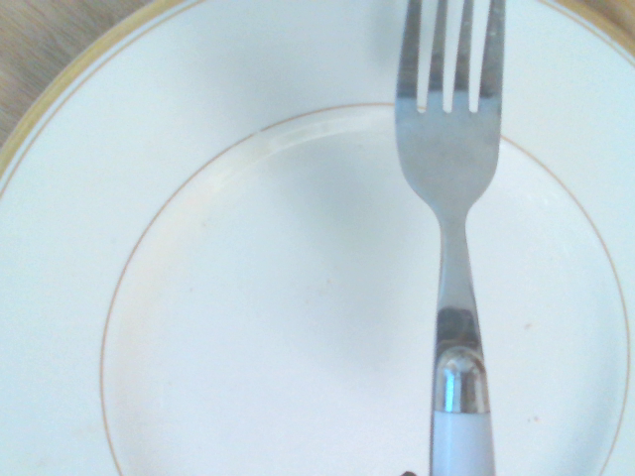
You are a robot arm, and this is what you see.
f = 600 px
Along the camera's viewing axis, point (322, 303) is 7.7 inches out.
The distance from the camera to point (144, 51) comes out to 6.5 inches.
Point (386, 69) lies at a distance from point (144, 51) of about 2.8 inches.
The distance from the camera to point (386, 69) is 7.2 inches.
Of point (22, 194) and point (317, 243), the one farther from the camera is point (317, 243).
From the lens, point (341, 32) is about 6.9 inches away.
